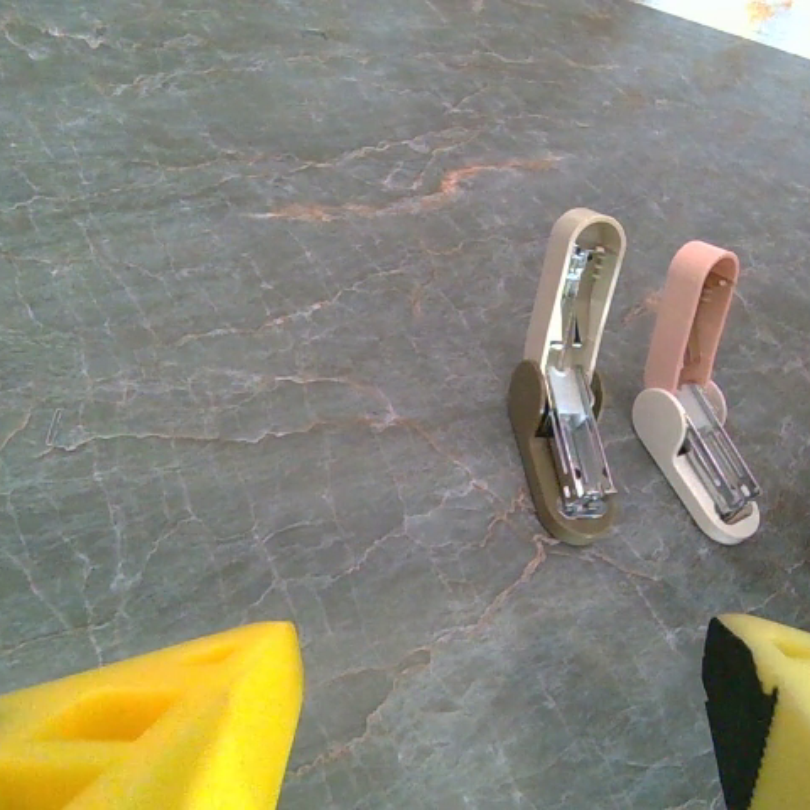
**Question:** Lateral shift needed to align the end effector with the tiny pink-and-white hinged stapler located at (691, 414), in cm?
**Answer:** Right 7 centimeters

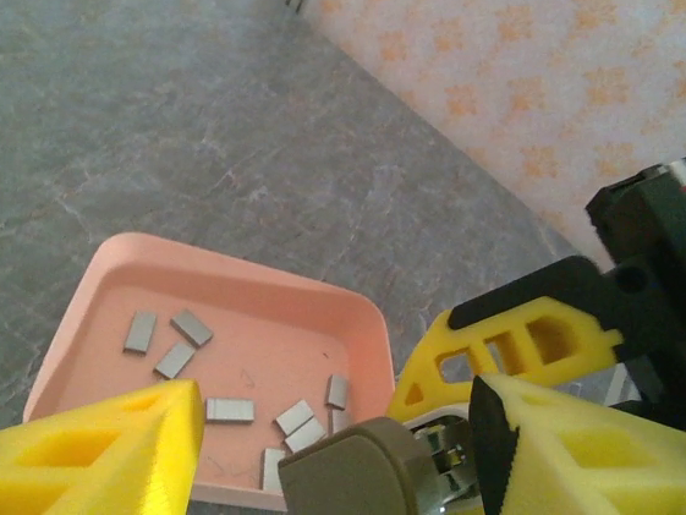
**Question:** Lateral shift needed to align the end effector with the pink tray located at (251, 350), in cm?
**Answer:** Left 5 centimeters

